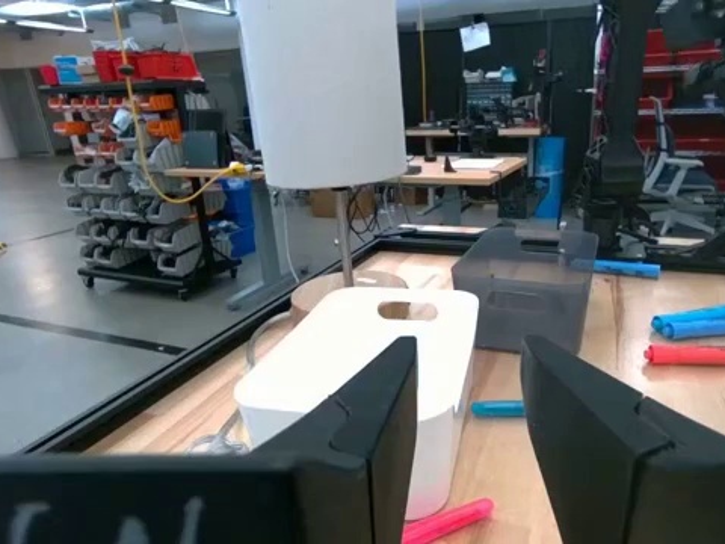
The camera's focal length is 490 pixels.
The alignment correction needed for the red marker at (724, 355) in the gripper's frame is 0.265 m to the right and 0.169 m down.
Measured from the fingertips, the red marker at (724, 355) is 0.437 m away.
